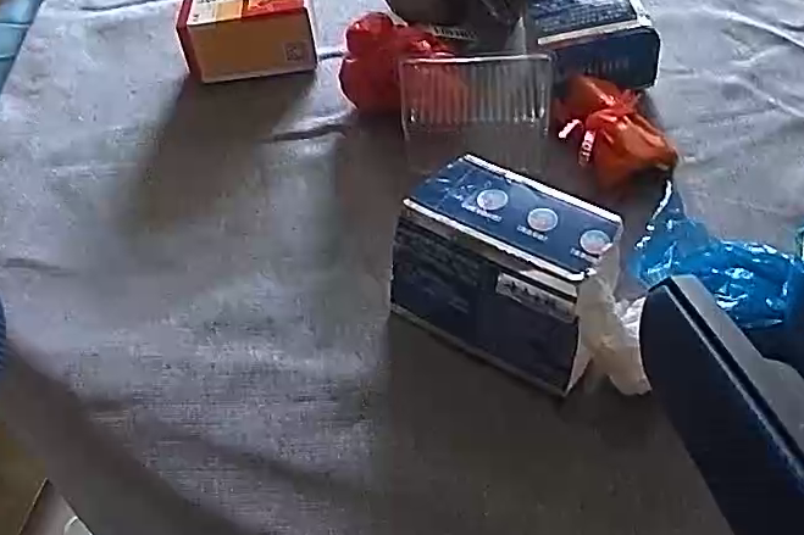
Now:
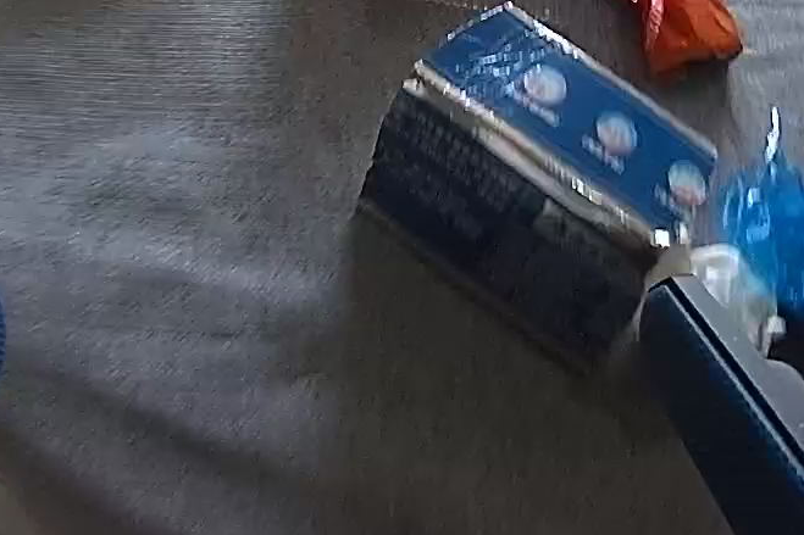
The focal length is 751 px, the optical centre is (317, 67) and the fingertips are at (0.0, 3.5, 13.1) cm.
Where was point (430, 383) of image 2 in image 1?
[449, 417]
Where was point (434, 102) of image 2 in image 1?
[419, 222]
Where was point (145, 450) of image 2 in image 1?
[250, 478]
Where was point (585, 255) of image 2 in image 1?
[532, 303]
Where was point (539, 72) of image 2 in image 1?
[488, 192]
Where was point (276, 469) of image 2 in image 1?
[341, 482]
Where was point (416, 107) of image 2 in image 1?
[410, 229]
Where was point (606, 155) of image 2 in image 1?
[535, 234]
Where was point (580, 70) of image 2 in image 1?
[518, 186]
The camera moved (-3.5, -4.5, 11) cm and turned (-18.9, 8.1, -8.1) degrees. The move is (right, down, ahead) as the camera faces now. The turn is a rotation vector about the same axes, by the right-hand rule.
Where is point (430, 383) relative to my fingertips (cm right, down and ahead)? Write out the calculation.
Match in image 1: (449, 417)
Lens distortion: too large to triangulate
Depth ≈ 20.1 cm
Right of the camera ≈ 3.3 cm
Down from the camera ≈ 9.1 cm
From the fingertips = (right, down, depth) − fingertips = (3.3, 9.1, 20.1) − (0.0, 3.5, 13.1) = (3.3, 5.6, 7.0) cm
Between the fingers? no
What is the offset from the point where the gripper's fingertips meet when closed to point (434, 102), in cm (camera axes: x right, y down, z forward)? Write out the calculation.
Match in image 1: (419, 222)
Lens distortion: small
With the camera's turn undone = (419, 222) rotated by (18.9, -8.1, 8.1) degrees = (306, -23)
Disparity in x = 306 − 434 = -128 px
Pixels from centre = 306 − 317 = -11 px
Depth = (focal length × move right − pixels from centre × move ahead) ÷ disparity = (751 × (-3.5) − (-11) × 11) ÷ (-128) = (-2628.5 − (-121)) ÷ (-128) = -2507.5 ÷ (-128) = 19.6 cm
Right of the camera = (x − centre x) × depth ÷ focal length = (434 − 317) × 19.6 ÷ 751 = 3.1 cm
Down from the camera = (y − centre y) × depth ÷ focal length = (102 − 67) × 19.6 ÷ 751 = 0.9 cm
From the fingertips = (right, down, depth) − fingertips = (3.1, 0.9, 19.6) − (0.0, 3.5, 13.1) = (3.1, -2.6, 6.5) cm
Between the fingers? no
